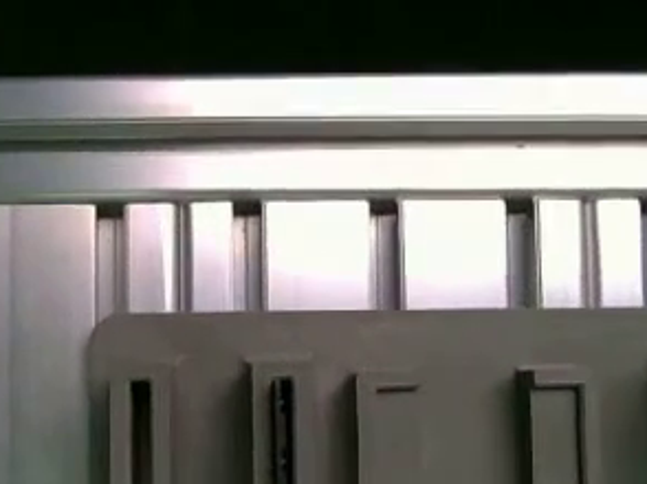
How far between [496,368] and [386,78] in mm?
89

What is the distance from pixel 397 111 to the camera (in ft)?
0.861

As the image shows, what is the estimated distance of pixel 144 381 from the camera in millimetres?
216

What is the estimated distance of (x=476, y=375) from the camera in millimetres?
248

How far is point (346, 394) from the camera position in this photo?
241 millimetres

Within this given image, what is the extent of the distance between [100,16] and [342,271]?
88.9cm

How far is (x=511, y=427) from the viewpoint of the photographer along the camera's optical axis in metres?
0.246

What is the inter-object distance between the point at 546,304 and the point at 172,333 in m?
0.108

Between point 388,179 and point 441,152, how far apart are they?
0.017 m

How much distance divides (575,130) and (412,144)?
4.8 centimetres

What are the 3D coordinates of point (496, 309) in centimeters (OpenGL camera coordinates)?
(4.8, -1.9, -25.2)

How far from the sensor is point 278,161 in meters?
0.257

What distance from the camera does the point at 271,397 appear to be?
217 mm

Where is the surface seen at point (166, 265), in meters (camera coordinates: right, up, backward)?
(-0.045, -0.007, -0.248)

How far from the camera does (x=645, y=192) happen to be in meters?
0.271

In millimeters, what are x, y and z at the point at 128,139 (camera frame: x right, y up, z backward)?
(-57, 30, -255)

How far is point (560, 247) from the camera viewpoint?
26.4 centimetres

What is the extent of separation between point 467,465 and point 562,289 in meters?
0.059
